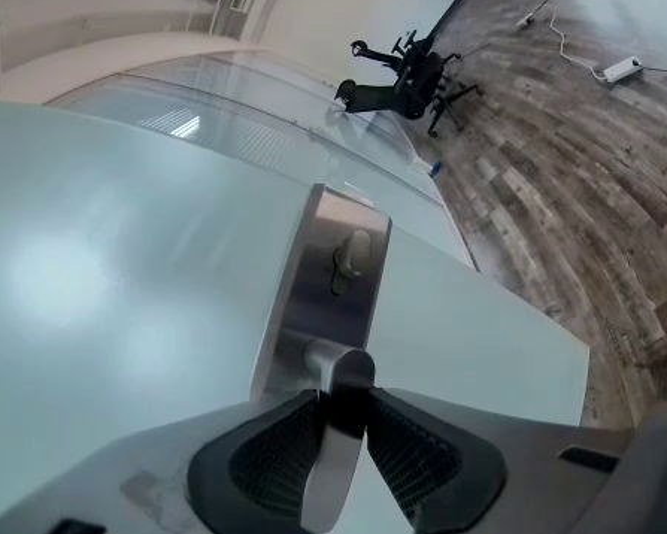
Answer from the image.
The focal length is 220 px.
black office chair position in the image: column 406, row 79
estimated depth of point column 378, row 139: 1.87 meters
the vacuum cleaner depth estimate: not in the image
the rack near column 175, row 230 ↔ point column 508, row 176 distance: not found
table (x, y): table not found
